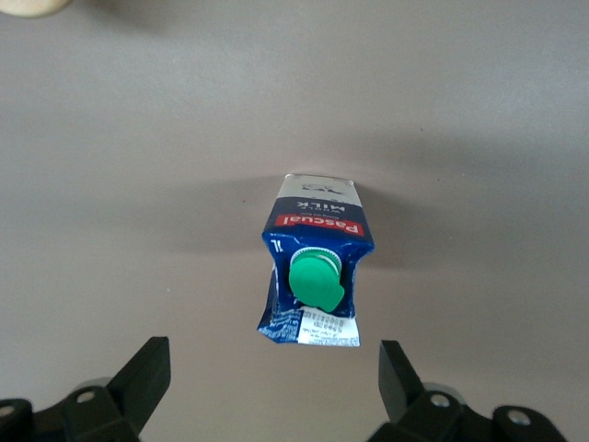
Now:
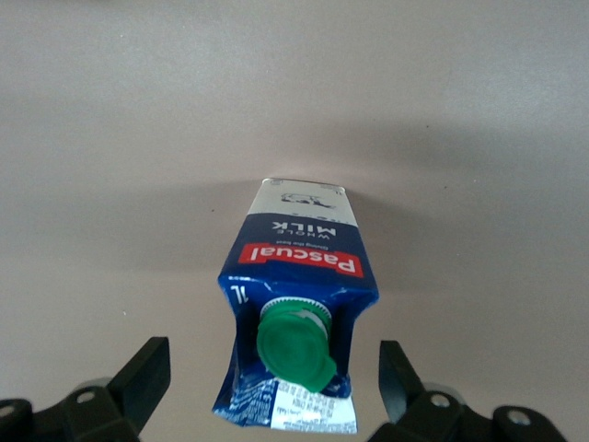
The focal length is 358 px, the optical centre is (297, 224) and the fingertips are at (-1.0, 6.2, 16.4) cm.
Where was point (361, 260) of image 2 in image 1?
[362, 226]
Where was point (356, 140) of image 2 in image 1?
[362, 142]
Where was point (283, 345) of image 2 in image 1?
[307, 279]
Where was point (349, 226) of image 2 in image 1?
[355, 206]
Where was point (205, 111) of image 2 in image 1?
[239, 120]
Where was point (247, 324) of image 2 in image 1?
[282, 267]
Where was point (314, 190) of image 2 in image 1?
[328, 182]
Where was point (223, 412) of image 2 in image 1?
[264, 330]
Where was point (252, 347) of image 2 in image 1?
[285, 282]
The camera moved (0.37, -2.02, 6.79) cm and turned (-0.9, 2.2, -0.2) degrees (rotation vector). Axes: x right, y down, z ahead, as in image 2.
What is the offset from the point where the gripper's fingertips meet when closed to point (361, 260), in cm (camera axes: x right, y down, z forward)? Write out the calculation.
In image 1: (362, 226)
Lens distortion: small
Corrected for the turn = (362, 226) rotated by (0.9, -2.2, 0.2) degrees = (348, 221)
Disparity in y = 221 - 260 = -39 px
Pixels from centre = 221 - 224 = -3 px
Depth = (focal length * move down - pixels from centre * move ahead) / disparity = (358 * (-2.02) - (-3) * 6.79) / (-39) = (-723.16 - (-20.37)) / (-39) = -702.79 / (-39) = 18.0 cm
Right of the camera = (x - centre x) * depth / focal length = (361 - 297) * 18.0 / 358 = 3.2 cm
Down from the camera = (y - centre y) * depth / focal length = (260 - 224) * 18.0 / 358 = 1.8 cm
Offset = (right, down, depth) - fingertips = (3.2, 1.8, 18.0) - (-1.0, 6.2, 16.4) = (4.2, -4.4, 1.6) cm
Would the fingertips close on that exact spot? no
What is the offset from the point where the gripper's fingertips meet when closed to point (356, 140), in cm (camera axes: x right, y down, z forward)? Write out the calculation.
In image 1: (362, 142)
Lens distortion: small
Corrected for the turn = (362, 142) rotated by (0.9, -2.2, 0.2) degrees = (348, 137)
Disparity in x = 348 - 356 = -8 px, too small to triangulate
Depth by eye ~ 31.6 cm
Right of the camera = (x - centre x) * depth / focal length = (356 - 297) * 31.6 / 358 = 5.2 cm
Down from the camera = (y - centre y) * depth / focal length = (140 - 224) * 31.6 / 358 = -7.4 cm
Offset = (right, down, depth) - fingertips = (5.2, -7.4, 31.6) - (-1.0, 6.2, 16.4) = (6.2, -13.6, 15.2) cm
Would the fingertips close on that exact spot? no
